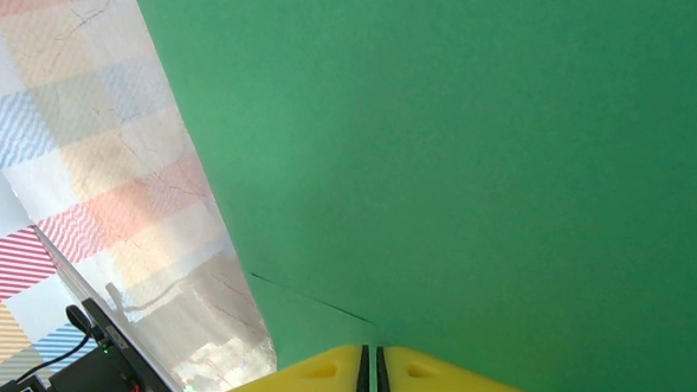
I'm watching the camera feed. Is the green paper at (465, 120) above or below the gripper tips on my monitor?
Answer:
above
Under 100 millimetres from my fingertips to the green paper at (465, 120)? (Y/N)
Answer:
Y
